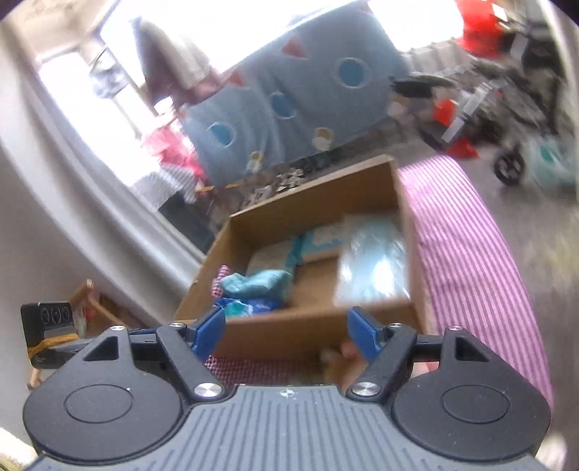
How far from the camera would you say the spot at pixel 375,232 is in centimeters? 42.8 centimetres
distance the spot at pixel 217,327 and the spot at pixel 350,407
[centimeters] 7.9 centimetres
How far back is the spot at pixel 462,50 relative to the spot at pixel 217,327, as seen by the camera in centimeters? 93.8 centimetres
